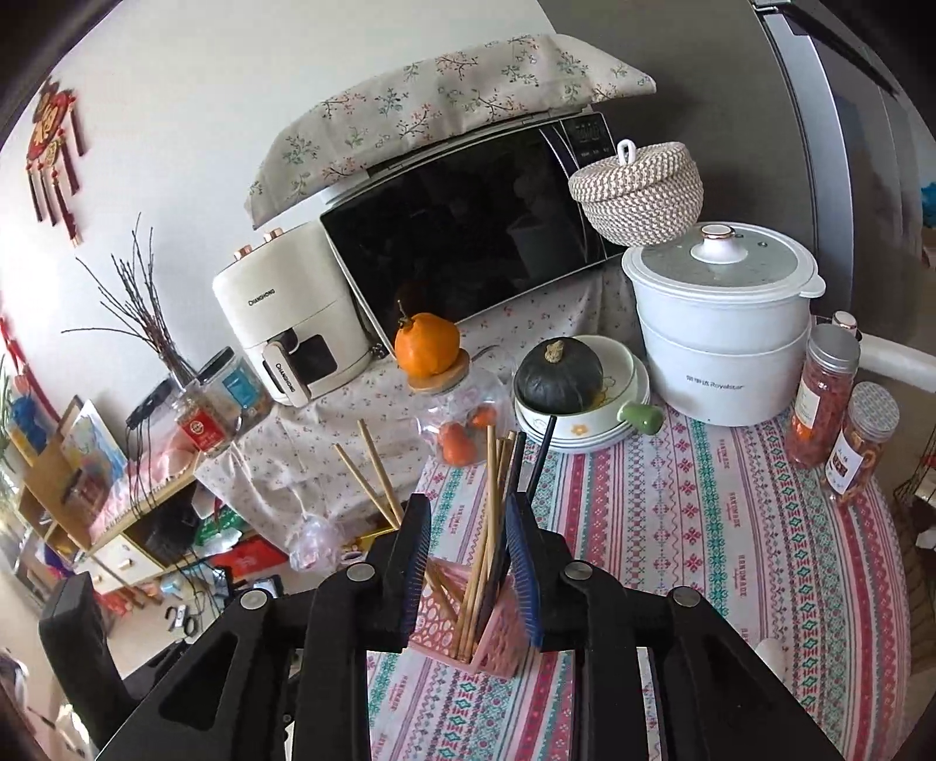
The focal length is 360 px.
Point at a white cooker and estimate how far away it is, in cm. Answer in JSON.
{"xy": [723, 294], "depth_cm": 24.0}
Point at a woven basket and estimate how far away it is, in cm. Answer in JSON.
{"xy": [642, 196], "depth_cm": 29.9}
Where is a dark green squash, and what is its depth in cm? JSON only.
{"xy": [560, 376], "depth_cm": 37.8}
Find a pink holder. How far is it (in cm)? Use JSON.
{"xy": [502, 645], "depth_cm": 23.3}
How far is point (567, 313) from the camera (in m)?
0.592
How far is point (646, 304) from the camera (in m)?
0.334
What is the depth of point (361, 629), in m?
0.064
